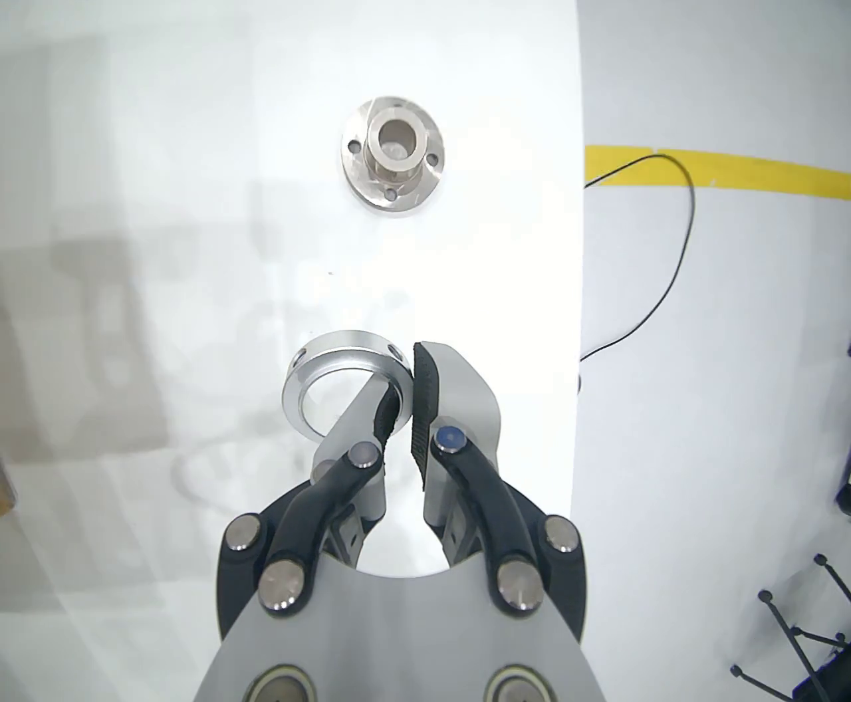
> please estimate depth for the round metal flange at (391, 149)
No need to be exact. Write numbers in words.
eighteen centimetres
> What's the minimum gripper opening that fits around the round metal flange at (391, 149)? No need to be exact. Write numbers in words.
six centimetres
